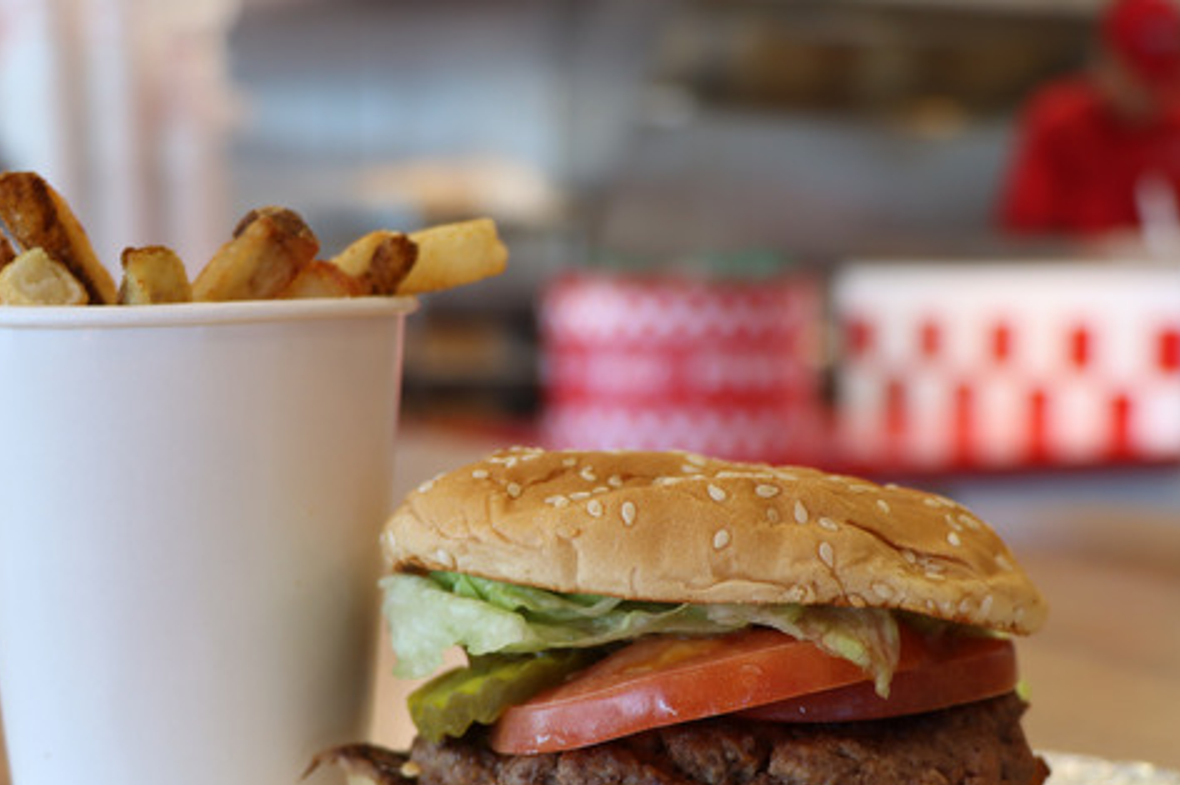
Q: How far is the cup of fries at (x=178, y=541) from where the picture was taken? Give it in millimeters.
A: Approx. 450 mm.
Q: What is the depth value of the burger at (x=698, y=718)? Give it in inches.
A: Approx. 17.8 in.
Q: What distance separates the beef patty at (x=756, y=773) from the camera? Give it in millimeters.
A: Approx. 456 mm.
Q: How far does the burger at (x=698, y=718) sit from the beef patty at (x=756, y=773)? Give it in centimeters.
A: Approx. 1.4 cm.
